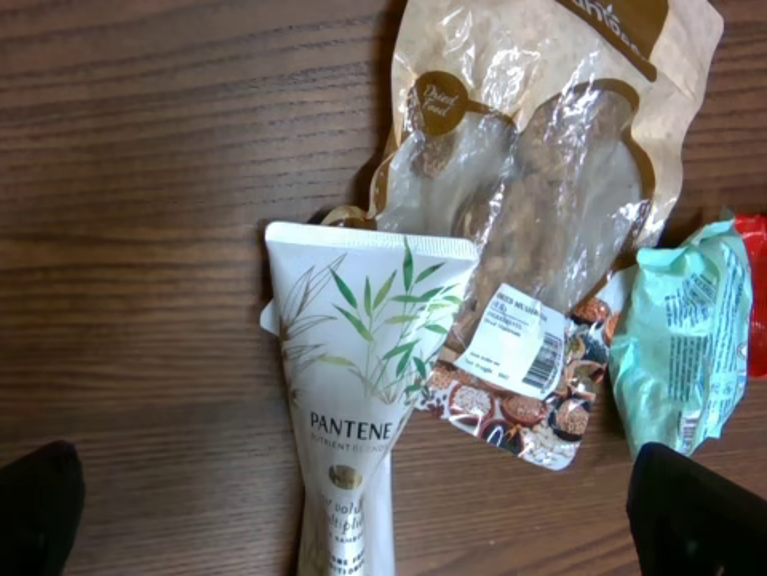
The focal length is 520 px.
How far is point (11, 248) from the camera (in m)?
0.194
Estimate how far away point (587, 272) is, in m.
0.227
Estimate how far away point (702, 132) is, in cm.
25.8
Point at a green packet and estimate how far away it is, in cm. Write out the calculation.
Position in the image: (676, 367)
Opposite edges: (617, 333), (746, 343)
Size in the image = √((746 - 617)² + (343 - 333)²) = 129 px
Real size ≈ 5.9 cm
Depth = focal length × real size / size in the image = 520 × 5.9 / 129 = 23.8 cm
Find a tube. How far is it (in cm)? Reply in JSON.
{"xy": [368, 285], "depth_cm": 19.7}
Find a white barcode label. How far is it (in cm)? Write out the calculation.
Position in the image: (513, 357)
Opposite edges: (499, 386), (542, 306)
Size in the image = √((542 - 499)² + (386 - 306)²) = 91 px
Real size ≈ 3.9 cm
Depth = focal length × real size / size in the image = 520 × 3.9 / 91 = 22.3 cm
